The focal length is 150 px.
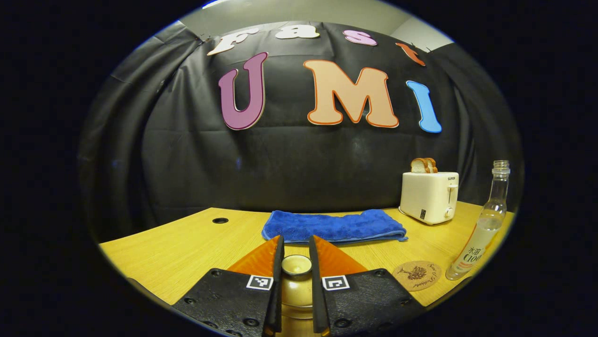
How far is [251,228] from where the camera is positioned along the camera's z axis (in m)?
0.382

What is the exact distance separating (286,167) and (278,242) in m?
0.386

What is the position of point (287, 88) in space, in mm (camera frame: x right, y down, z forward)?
(-43, -323, 469)

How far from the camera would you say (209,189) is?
21.21 inches

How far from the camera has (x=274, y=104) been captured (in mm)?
479

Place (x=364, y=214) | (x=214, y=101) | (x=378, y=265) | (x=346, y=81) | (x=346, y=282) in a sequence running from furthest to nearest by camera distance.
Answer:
(x=214, y=101) → (x=346, y=81) → (x=364, y=214) → (x=378, y=265) → (x=346, y=282)

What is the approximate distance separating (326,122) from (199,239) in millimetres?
521

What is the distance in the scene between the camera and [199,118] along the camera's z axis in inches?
19.79

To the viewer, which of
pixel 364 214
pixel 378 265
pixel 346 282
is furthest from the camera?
pixel 364 214

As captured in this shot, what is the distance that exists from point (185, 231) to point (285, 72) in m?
0.672

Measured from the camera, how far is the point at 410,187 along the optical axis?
39.6 cm

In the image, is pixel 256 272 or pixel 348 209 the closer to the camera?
pixel 256 272

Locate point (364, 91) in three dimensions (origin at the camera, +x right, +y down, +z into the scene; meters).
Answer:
(0.233, -0.315, 0.447)

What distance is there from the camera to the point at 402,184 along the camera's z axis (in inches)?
17.95

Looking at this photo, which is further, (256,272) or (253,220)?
(253,220)

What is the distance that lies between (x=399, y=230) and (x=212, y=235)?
43.9 cm

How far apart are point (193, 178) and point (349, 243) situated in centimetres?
60.7

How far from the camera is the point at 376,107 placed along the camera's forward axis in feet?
1.485

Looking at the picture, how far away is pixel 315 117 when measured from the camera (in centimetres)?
46.1

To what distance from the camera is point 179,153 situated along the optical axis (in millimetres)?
481

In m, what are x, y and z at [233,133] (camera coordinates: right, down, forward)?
(-0.245, -0.147, 0.518)

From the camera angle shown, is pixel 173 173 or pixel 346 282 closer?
pixel 346 282

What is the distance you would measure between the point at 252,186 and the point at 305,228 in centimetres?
29.7
